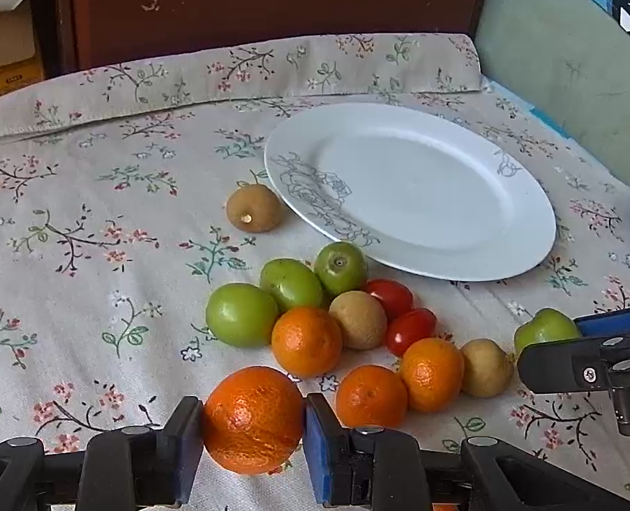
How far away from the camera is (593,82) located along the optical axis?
463mm

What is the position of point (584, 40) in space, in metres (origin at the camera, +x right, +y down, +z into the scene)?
(0.284, -0.223, 0.456)

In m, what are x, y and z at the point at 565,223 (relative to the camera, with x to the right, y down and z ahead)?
(0.192, -0.026, 0.366)

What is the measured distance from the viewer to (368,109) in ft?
1.36

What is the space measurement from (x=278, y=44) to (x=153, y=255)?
0.25m

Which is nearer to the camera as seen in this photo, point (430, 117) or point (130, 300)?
point (130, 300)

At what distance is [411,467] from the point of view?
0.287 ft

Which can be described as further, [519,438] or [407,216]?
[407,216]

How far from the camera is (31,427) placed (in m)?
0.19

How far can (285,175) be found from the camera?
324 mm

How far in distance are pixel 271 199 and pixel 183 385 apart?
0.396ft

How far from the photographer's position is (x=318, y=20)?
1.523 feet

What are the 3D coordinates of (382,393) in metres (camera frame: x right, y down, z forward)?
(0.028, 0.056, 0.205)

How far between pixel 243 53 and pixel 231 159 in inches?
5.00

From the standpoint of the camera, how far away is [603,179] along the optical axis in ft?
1.46

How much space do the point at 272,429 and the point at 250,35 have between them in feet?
1.30

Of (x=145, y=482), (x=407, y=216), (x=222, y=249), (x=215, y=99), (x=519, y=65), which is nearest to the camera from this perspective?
(x=145, y=482)

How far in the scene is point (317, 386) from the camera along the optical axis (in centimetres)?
23.3

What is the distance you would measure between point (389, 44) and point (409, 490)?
18.88 inches

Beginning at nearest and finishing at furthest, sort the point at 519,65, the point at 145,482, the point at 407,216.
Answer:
the point at 145,482 < the point at 407,216 < the point at 519,65

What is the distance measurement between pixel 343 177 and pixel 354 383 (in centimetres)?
17.5

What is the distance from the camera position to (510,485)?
0.08 m

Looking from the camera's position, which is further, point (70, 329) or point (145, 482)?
point (70, 329)
